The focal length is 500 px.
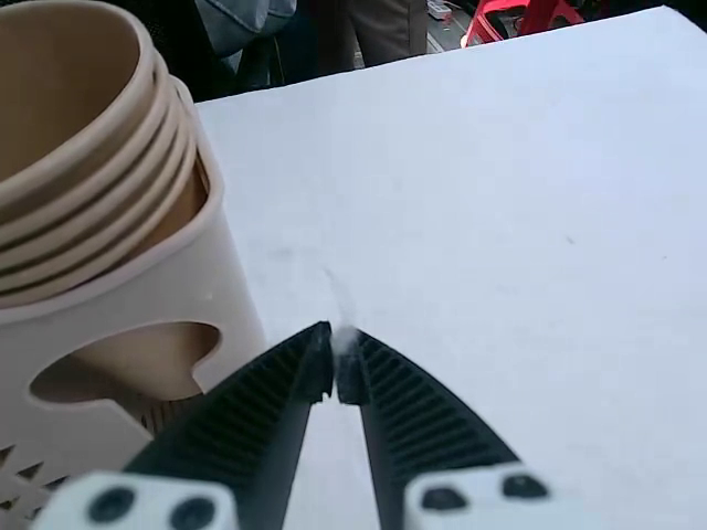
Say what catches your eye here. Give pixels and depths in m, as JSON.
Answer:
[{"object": "cups", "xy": [76, 142], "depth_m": 0.088}]

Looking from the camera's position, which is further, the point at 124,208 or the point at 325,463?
the point at 325,463

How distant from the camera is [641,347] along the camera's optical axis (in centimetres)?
25.4

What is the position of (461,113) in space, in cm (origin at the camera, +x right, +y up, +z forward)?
(8.5, 10.7, 37.6)

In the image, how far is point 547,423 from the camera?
0.769 feet

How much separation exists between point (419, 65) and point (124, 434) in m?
0.36

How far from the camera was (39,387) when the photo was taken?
132 mm

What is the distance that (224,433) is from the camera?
91mm

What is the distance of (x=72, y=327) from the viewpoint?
0.11 meters

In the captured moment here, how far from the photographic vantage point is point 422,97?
391mm

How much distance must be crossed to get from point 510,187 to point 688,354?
0.14m

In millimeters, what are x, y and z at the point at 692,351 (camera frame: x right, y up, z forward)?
(172, -48, 251)

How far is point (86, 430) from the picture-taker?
0.15 meters

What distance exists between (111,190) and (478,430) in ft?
0.27

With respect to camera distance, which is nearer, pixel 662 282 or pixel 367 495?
pixel 367 495

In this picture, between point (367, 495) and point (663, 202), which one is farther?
point (663, 202)

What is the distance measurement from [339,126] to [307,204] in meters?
0.08

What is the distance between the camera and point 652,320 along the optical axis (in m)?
0.26
